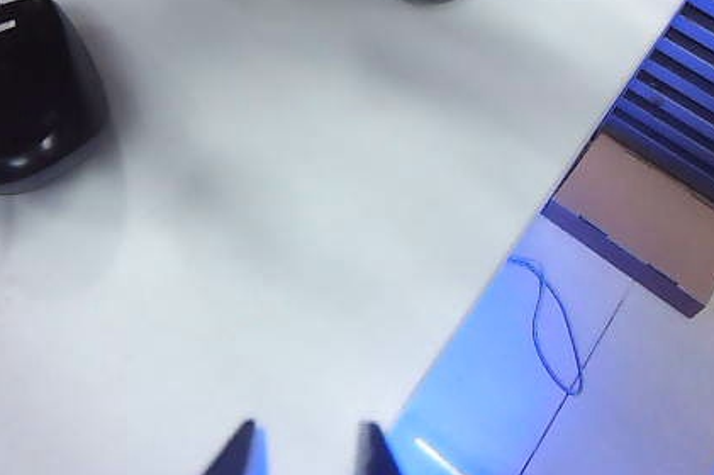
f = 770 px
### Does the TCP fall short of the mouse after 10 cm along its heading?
yes

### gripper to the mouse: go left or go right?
left

